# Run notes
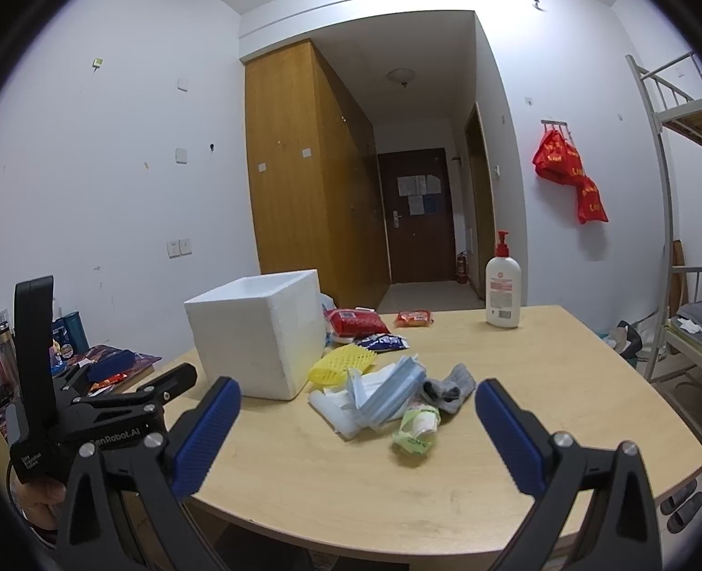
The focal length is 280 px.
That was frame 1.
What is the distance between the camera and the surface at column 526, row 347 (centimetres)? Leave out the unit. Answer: 42.8
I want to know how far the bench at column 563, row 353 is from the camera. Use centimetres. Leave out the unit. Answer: 37.7
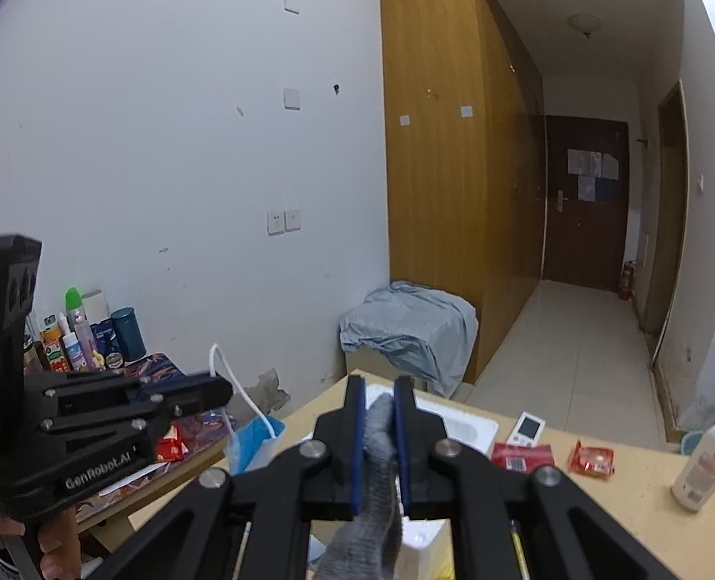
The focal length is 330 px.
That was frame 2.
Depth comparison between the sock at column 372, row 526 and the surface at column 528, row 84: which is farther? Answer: surface at column 528, row 84
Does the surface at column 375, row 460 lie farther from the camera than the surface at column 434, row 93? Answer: No
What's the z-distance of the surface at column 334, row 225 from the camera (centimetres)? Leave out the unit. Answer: 156.3
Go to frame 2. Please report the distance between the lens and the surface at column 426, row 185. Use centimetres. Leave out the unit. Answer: 169.4
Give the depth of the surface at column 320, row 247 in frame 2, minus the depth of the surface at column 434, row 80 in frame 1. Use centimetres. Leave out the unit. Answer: -90.8
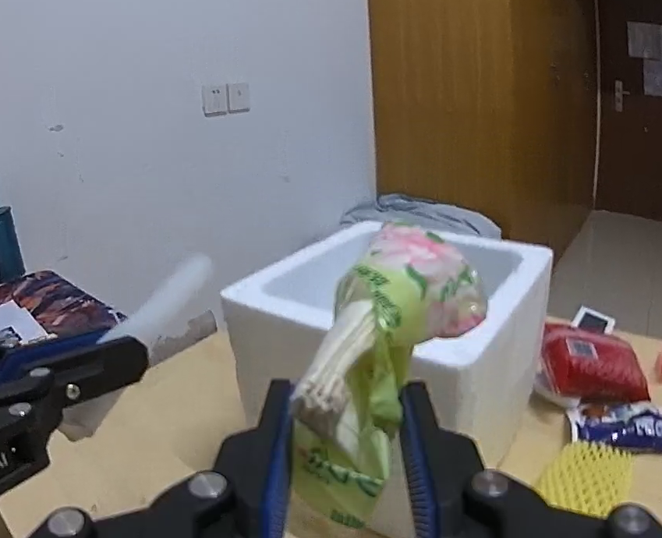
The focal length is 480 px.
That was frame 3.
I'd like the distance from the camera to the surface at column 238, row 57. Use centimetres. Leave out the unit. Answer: 130.5
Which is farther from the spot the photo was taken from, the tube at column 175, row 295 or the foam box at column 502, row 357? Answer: foam box
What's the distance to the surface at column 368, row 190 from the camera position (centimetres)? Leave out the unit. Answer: 196.3
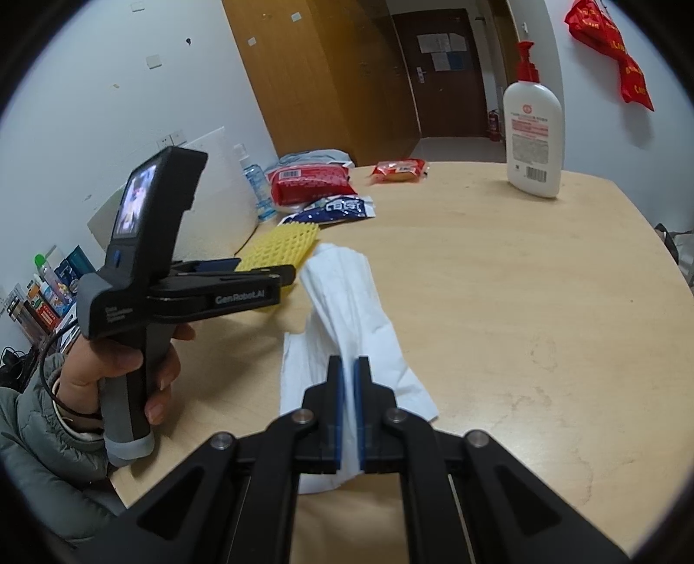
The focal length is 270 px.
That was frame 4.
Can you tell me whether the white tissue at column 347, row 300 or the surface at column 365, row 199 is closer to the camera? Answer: white tissue at column 347, row 300
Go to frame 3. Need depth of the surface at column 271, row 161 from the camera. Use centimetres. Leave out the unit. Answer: 150.5
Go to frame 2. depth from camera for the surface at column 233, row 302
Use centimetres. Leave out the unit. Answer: 119.2
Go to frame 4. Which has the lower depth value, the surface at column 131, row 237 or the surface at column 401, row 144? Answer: surface at column 131, row 237
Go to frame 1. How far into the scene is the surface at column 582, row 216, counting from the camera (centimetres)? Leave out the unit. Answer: 124.7
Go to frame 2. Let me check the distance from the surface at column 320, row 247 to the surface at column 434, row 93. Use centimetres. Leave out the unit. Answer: 102.2
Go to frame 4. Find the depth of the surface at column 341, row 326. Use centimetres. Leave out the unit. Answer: 12.9
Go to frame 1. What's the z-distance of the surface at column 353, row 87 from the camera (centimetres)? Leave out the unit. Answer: 263.0
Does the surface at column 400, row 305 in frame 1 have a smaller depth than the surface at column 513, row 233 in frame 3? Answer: No
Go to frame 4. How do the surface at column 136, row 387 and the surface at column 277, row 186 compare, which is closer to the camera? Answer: surface at column 136, row 387
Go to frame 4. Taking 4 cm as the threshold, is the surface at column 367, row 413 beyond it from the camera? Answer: Yes
